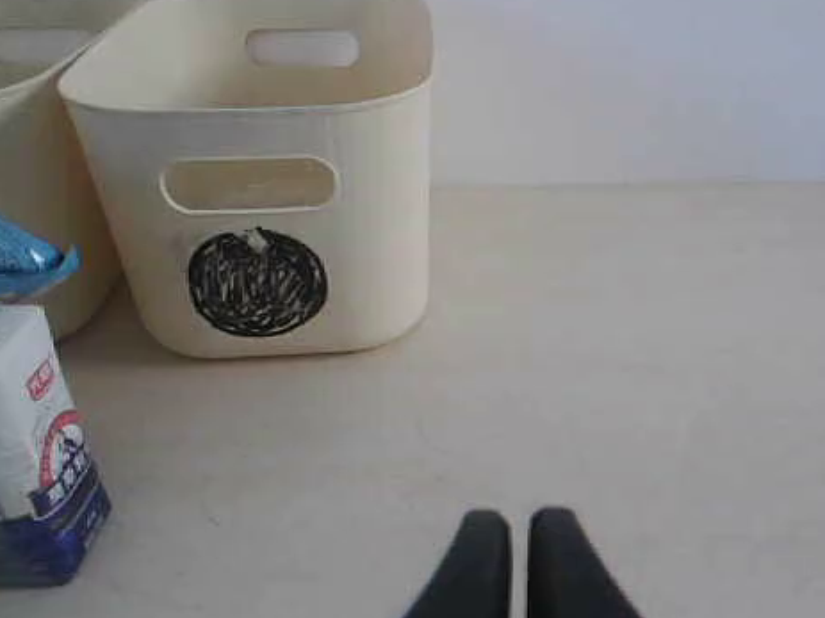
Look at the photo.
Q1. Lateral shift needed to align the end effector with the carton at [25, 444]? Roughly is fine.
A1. left 18 centimeters

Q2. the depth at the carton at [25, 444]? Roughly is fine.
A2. around 32 centimeters

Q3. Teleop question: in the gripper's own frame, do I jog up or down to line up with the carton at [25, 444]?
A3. down

